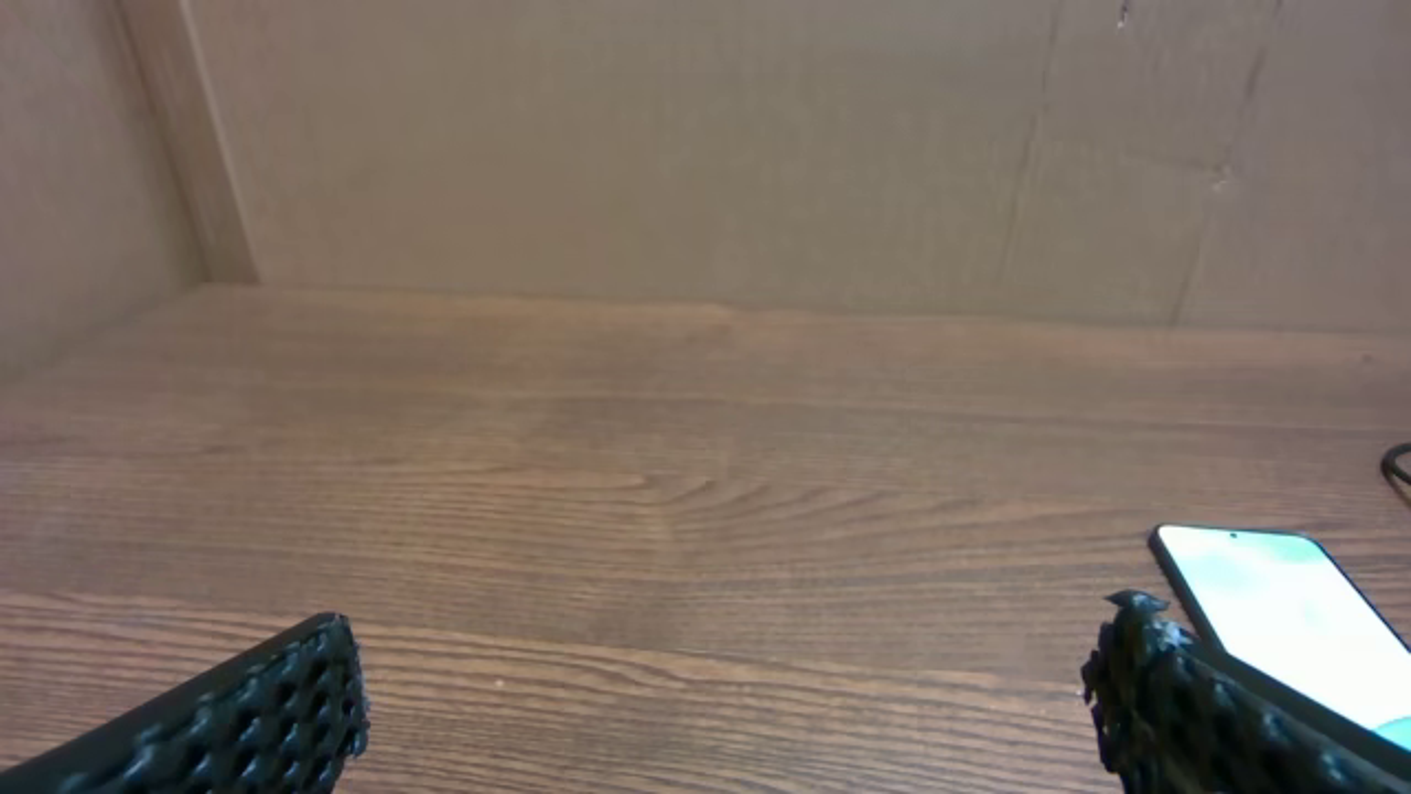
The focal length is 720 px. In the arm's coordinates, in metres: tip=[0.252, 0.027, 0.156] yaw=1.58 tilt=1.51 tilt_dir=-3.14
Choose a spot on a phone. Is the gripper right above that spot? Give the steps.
Phone: pixel (1282, 609)
Where the gripper would land: below the image
Gap right in the image ≈ 0.252 m
Gap up in the image ≈ 0.155 m
Image right, in the arm's axes = (cos(yaw), sin(yaw)) = (cos(1.58), sin(1.58)) = (-0.009, 1.000)
Image up, in the arm's axes = (-sin(yaw), cos(yaw)) = (-1.000, -0.009)
Move = gap right × image right + gap up × image up = 0.252 × (-0.009, 1.000) + 0.155 × (-1.000, -0.009) = (-0.157, 0.251) m
New position = tip + move = (0.252, 0.027) + (-0.157, 0.251) = (0.095, 0.278) m
Distance to move = √((-0.157)² + 0.251²) = 0.296 m
Lined up (within 0.02 m)? 0.296 ≥ 0.02, so no
